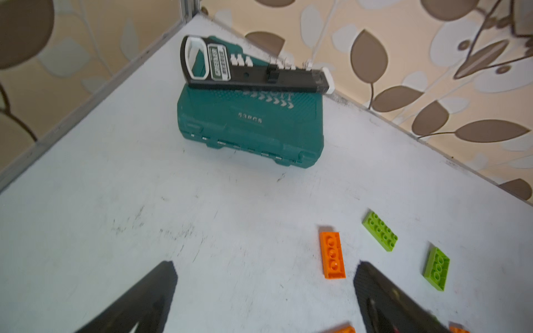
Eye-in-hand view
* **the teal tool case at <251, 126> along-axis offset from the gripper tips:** 23.3 centimeters
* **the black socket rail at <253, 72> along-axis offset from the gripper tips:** 30.2 centimeters
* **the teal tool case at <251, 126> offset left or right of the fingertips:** left 2.3 centimeters
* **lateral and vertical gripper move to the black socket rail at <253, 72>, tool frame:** left 2.1 centimeters; up 7.8 centimeters
